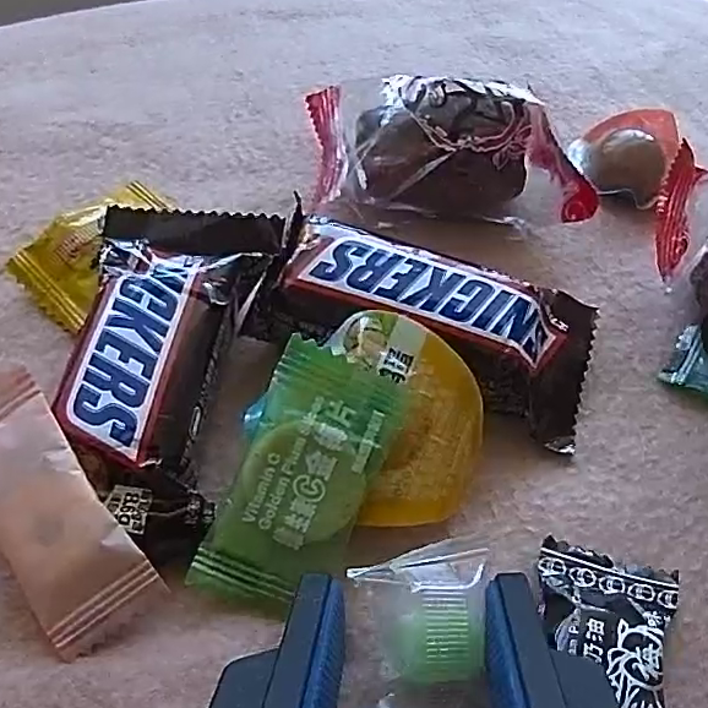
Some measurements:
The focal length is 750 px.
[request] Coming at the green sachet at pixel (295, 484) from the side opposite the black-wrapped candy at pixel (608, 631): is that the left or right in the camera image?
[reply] left
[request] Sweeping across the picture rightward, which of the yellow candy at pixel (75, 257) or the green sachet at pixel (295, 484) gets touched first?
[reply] the yellow candy
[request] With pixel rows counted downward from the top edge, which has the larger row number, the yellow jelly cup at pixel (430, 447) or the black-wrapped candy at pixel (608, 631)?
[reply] the black-wrapped candy
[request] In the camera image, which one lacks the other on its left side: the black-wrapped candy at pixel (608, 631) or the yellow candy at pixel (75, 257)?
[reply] the yellow candy
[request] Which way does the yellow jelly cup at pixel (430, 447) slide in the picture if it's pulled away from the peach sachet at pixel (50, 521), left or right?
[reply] right
